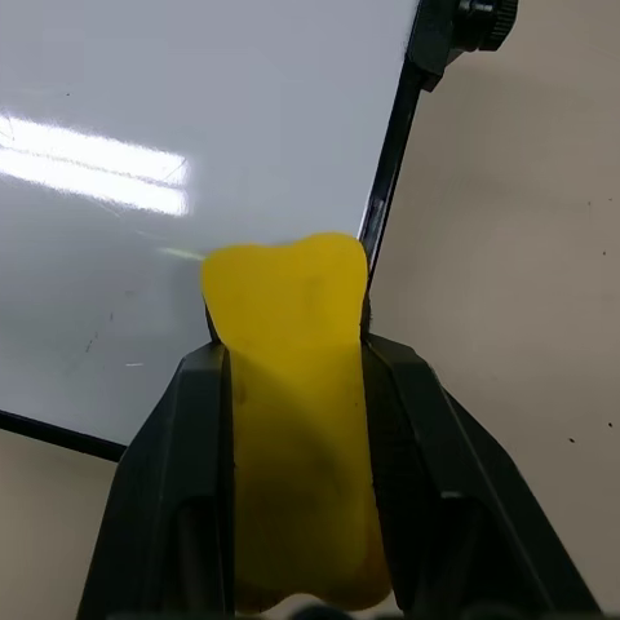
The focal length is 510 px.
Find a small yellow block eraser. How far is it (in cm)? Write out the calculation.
Location: (295, 386)
Edge pixels: (282, 245), (307, 590)
Apparent size = √((307 − 282)² + (590 − 245)²) = 346 px
Real size ≈ 6.1 cm
Distance = focal length × real size / apparent size = 510 × 6.1 / 346 = 9.0 cm
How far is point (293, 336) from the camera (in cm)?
9.3
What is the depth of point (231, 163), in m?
0.12
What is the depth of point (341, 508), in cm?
8.4
